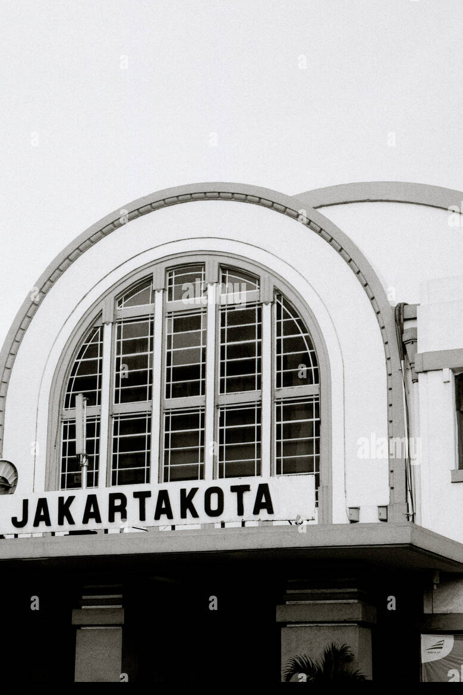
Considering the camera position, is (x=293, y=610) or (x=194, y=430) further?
(x=194, y=430)

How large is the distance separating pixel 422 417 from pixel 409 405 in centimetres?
55

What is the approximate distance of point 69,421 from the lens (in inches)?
872

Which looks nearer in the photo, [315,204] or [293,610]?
[293,610]

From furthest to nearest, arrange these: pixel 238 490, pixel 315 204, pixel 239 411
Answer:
1. pixel 315 204
2. pixel 239 411
3. pixel 238 490

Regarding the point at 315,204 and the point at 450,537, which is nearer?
the point at 450,537

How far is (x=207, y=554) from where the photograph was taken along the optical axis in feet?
55.7

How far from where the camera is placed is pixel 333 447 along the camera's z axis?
20100mm

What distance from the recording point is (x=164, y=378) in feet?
71.4

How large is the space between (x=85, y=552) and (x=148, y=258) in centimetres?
753

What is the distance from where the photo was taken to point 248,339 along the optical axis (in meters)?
21.5

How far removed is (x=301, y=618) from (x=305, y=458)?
3.68m

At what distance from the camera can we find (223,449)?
829 inches

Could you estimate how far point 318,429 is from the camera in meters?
20.5

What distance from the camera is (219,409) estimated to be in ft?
69.8

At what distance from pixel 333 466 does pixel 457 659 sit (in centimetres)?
403

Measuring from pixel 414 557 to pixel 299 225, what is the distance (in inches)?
307

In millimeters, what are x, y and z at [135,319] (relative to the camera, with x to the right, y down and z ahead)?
(-2026, -588, 22493)

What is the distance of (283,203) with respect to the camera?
2193 centimetres

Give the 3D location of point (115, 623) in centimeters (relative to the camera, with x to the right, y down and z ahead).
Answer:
(-203, 480, 1874)

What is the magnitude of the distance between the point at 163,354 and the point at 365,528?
7.40 meters

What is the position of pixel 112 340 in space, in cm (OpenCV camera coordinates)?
(-250, -14, 2240)

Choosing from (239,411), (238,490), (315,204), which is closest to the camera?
(238,490)
